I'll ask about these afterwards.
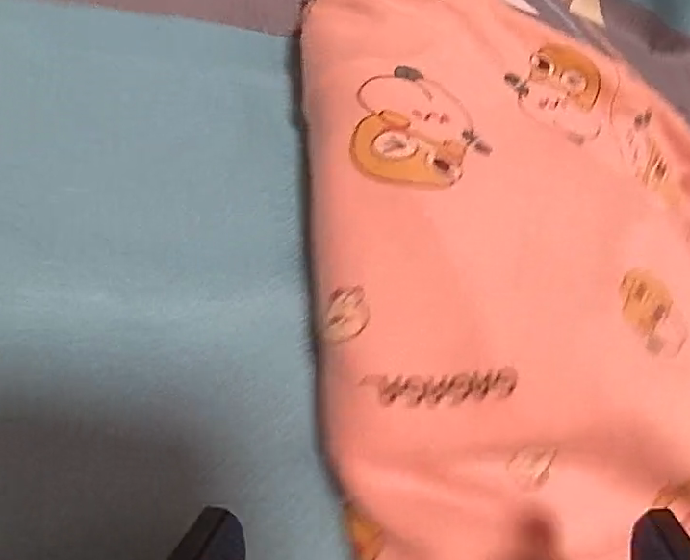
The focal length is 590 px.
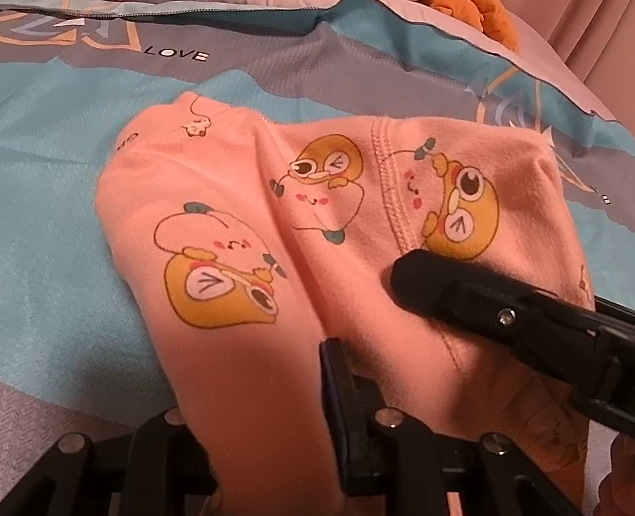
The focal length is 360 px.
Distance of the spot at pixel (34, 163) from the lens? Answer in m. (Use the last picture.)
From where the picture was taken, the spot at pixel (34, 163) is about 0.158 m away.
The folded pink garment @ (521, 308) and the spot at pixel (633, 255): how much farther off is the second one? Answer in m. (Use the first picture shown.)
The difference in camera distance, the spot at pixel (633, 255) minus the folded pink garment @ (521, 308), is 0.024 m.
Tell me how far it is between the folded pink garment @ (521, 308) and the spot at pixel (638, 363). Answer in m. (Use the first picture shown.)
The folded pink garment @ (521, 308) and the spot at pixel (638, 363) sit about 0.041 m from each other.
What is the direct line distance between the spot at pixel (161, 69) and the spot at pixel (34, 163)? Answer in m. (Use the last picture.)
The direct distance between the spot at pixel (161, 69) and the spot at pixel (34, 163) works out to 0.141 m.
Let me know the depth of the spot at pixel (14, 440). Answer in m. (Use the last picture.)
Relative to the camera, the spot at pixel (14, 440) sits at a depth of 0.085 m.
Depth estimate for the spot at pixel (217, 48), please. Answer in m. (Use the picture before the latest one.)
The estimated depth of the spot at pixel (217, 48) from the camera is 0.200 m.
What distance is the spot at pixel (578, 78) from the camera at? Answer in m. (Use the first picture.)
The spot at pixel (578, 78) sits 0.221 m from the camera.
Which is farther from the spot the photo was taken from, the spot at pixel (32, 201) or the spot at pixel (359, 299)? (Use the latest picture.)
As for the spot at pixel (32, 201) and the spot at pixel (359, 299), the farther away is the spot at pixel (32, 201).
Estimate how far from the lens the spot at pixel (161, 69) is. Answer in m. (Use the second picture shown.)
The camera is separated from the spot at pixel (161, 69) by 0.249 m.
